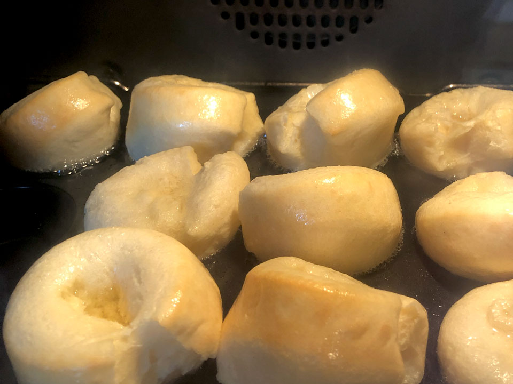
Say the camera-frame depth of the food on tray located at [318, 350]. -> 35.4 cm.
